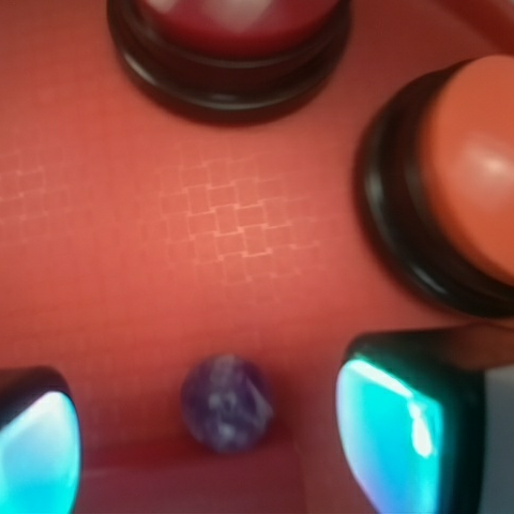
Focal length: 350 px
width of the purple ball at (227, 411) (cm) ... 2.4
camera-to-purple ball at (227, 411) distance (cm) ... 8.9
